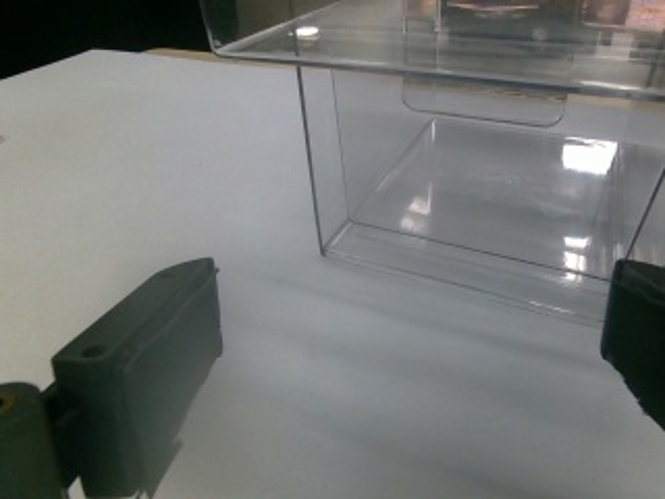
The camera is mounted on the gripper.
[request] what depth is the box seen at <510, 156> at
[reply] The distance from the camera to the box seen at <510, 156> is 30.7 cm.
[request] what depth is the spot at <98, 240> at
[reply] The distance from the camera to the spot at <98, 240> is 27.3 cm.
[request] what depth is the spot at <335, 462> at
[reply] The distance from the camera to the spot at <335, 462> is 15.4 cm.
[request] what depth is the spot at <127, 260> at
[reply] The distance from the camera to the spot at <127, 260> is 25.5 cm.
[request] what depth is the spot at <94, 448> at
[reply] The distance from the camera to the spot at <94, 448> is 6.5 cm.
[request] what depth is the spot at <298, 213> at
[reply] The distance from the camera to the spot at <298, 213> is 27.7 cm.
